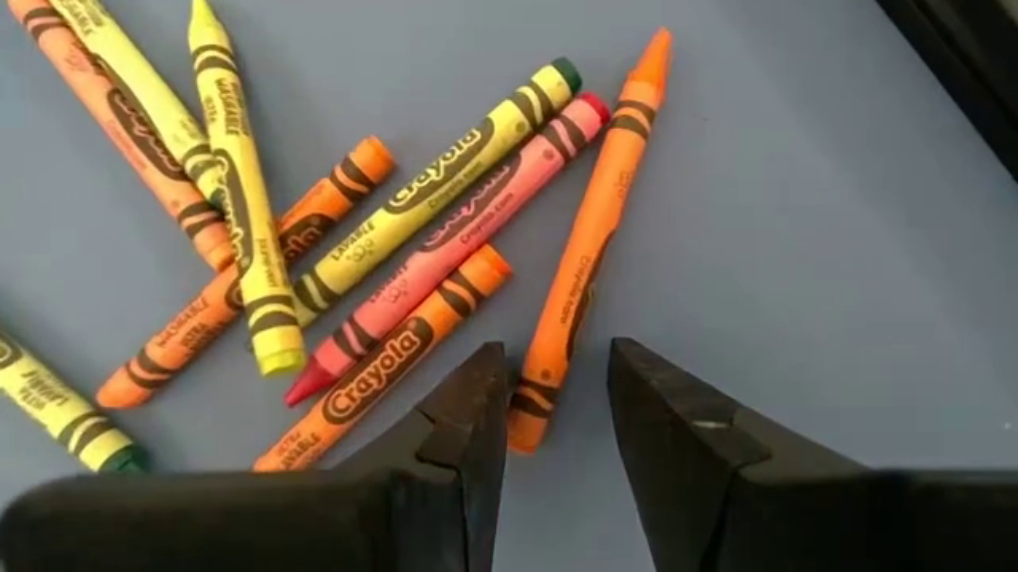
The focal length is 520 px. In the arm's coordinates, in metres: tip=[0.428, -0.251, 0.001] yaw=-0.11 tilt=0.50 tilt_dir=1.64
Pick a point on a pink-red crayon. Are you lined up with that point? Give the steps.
Pink-red crayon: at (525, 173)
Going straight down, the gripper lands at: (558, 373)
Offset right in the picture ≈ -0.006 m
Offset up in the picture ≈ 0.041 m
Picture right, in the arm's axes = (cos(yaw), sin(yaw)) = (cos(-0.11), sin(-0.11)) = (0.994, -0.110)
Picture up, in the arm's axes = (-sin(yaw), cos(yaw)) = (0.110, 0.994)
Move = offset right · picture right + offset up · picture up = -0.006 · (0.994, -0.110) + 0.041 · (0.110, 0.994) = (-0.001, 0.041) m
New position = tip + move = (0.428, -0.251) + (-0.001, 0.041) = (0.427, -0.210) m
Distance to move = √((-0.001)² + 0.041²) = 0.041 m
Lined up (within 0.02 m)? 0.041 ≥ 0.02, so no
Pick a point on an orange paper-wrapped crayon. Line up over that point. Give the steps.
Orange paper-wrapped crayon: at (338, 191)
Going straight down, the gripper lands at: (558, 373)
Offset right in the picture ≈ -0.045 m
Offset up in the picture ≈ 0.038 m
Picture right, in the arm's axes = (cos(yaw), sin(yaw)) = (cos(-0.11), sin(-0.11)) = (0.994, -0.110)
Picture up, in the arm's axes = (-sin(yaw), cos(yaw)) = (0.110, 0.994)
Move = offset right · picture right + offset up · picture up = -0.045 · (0.994, -0.110) + 0.038 · (0.110, 0.994) = (-0.041, 0.043) m
New position = tip + move = (0.428, -0.251) + (-0.041, 0.043) = (0.387, -0.208) m
Distance to move = √((-0.041)² + 0.043²) = 0.059 m
Lined up before moving (within 0.02 m)? 0.059 ≥ 0.02, so no
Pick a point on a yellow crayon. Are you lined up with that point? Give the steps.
Yellow crayon: at (104, 38)
Going straight down, the gripper lands at: (558, 373)
Offset right in the picture ≈ -0.101 m
Offset up in the picture ≈ 0.074 m
Picture right, in the arm's axes = (cos(yaw), sin(yaw)) = (cos(-0.11), sin(-0.11)) = (0.994, -0.110)
Picture up, in the arm's axes = (-sin(yaw), cos(yaw)) = (0.110, 0.994)
Move = offset right · picture right + offset up · picture up = -0.101 · (0.994, -0.110) + 0.074 · (0.110, 0.994) = (-0.092, 0.085) m
New position = tip + move = (0.428, -0.251) + (-0.092, 0.085) = (0.336, -0.166) m
Distance to move = √((-0.092)² + 0.085²) = 0.125 m
Lined up (within 0.02 m)? 0.125 ≥ 0.02, so no
